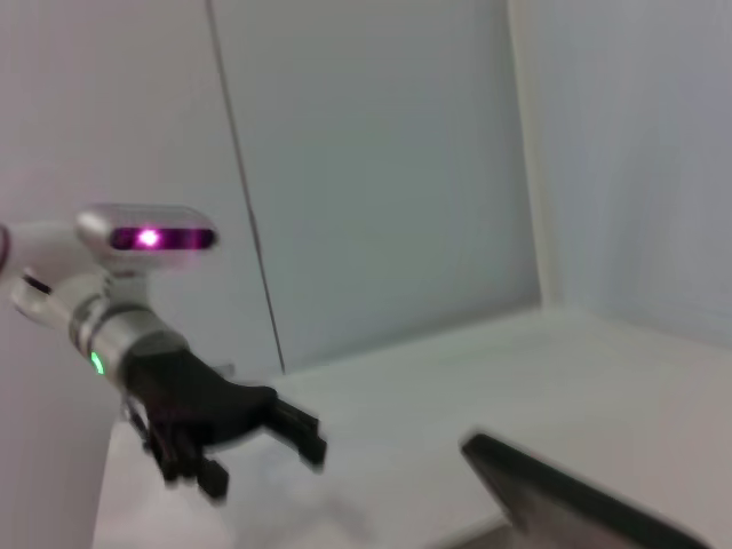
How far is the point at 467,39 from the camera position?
0.828 metres

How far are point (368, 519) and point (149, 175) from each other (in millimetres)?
441

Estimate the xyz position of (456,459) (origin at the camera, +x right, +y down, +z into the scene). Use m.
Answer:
(0.065, 0.143, 0.544)

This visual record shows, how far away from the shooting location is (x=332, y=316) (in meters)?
0.836

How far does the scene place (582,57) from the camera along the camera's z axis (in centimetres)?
75.0

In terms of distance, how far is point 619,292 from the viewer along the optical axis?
2.621 ft

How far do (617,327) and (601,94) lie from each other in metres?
0.253

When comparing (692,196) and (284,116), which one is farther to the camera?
(284,116)

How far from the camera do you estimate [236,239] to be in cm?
77.9

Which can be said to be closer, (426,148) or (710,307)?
(710,307)

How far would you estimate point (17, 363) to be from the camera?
0.728m

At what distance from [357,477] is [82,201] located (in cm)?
41.2

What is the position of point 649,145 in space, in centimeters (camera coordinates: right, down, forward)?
(27.2, -13.0, 69.1)

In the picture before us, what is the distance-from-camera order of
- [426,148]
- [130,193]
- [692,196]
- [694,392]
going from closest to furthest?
[694,392], [692,196], [130,193], [426,148]

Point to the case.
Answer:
[566,498]

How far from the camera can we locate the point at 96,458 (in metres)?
0.773

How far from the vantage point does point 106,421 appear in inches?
30.31

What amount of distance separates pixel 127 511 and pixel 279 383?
252 mm
